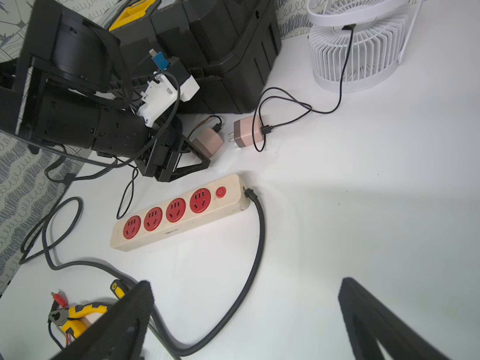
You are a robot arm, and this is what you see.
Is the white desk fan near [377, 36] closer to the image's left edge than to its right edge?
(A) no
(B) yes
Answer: (A)
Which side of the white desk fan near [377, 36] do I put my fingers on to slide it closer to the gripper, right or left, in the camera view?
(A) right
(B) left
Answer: (A)
